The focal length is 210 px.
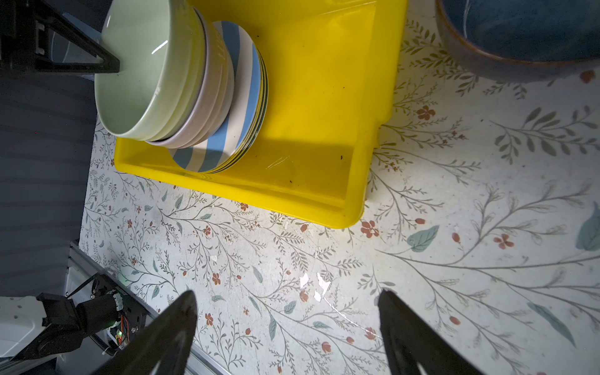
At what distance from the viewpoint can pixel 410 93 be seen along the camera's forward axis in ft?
0.73

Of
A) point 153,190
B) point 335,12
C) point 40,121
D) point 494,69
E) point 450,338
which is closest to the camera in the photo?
point 494,69

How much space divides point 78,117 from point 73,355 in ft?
1.99

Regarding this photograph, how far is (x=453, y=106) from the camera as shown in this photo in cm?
20.4

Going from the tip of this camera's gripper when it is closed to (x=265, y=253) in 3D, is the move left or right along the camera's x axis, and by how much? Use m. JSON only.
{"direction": "left", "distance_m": 0.033}

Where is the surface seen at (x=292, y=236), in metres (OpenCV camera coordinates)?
(0.004, 0.066, 0.277)

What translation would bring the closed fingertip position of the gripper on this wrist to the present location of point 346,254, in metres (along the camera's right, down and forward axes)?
(0.067, 0.027, 0.149)

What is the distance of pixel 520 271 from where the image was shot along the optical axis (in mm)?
176

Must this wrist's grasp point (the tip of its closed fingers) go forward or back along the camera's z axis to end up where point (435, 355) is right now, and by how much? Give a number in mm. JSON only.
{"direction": "back", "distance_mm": 29}

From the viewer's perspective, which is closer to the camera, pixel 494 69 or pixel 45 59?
pixel 494 69

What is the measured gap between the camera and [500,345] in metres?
0.18

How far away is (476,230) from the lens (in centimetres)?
19.0

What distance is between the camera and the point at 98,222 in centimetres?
53.8

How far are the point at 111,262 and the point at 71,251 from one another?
238 mm

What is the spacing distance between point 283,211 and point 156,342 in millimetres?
118

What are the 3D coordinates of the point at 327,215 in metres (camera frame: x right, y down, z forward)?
(0.028, 0.023, 0.157)

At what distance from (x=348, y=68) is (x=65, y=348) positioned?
617 mm

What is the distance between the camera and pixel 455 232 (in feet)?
0.65

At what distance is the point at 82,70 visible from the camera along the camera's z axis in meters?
0.23

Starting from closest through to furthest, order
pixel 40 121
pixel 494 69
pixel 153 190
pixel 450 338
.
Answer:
pixel 494 69 < pixel 450 338 < pixel 153 190 < pixel 40 121

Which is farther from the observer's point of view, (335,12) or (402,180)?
(335,12)

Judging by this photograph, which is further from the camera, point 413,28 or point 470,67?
point 413,28

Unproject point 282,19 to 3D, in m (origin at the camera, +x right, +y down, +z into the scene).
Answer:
(-0.009, -0.211, 0.289)

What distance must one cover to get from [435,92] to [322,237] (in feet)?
0.62

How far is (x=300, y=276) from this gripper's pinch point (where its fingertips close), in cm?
18.6

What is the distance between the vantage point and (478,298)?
187 millimetres

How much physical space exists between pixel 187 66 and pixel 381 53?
165mm
